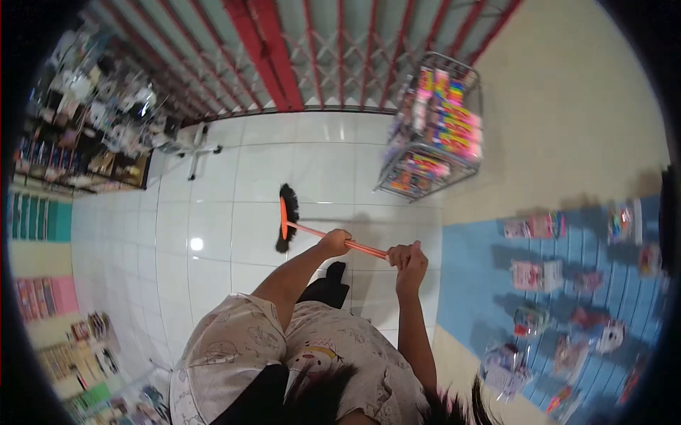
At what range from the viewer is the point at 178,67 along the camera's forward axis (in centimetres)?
69.3

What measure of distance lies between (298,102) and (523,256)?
57.25 inches

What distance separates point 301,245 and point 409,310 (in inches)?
37.41

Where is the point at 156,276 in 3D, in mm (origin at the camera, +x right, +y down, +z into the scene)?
(-1520, 467, 1264)

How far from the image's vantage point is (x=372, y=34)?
685 millimetres

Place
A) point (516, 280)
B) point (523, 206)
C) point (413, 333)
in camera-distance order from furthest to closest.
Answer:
point (523, 206) → point (516, 280) → point (413, 333)

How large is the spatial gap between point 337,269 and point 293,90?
1.120m

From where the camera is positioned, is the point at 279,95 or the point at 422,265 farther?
the point at 279,95

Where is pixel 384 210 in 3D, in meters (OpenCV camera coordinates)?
(0.252, -0.058, 1.286)

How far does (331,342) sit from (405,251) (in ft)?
0.790

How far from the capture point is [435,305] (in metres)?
1.279

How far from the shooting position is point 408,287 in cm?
39.1

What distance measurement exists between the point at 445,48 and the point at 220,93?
1.332 meters

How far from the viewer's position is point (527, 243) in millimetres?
551

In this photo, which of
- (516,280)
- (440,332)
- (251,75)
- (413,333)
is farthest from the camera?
(440,332)

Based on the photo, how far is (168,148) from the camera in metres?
0.872

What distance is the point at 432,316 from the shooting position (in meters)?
1.277

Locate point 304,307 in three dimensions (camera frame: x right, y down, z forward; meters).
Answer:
(-0.100, 0.232, 0.540)

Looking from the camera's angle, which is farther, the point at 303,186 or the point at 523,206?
the point at 303,186

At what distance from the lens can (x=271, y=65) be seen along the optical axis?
878 millimetres

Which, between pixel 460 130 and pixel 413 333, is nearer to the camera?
pixel 413 333

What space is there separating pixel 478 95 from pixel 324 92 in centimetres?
91.8

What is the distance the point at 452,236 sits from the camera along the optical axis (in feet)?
3.707
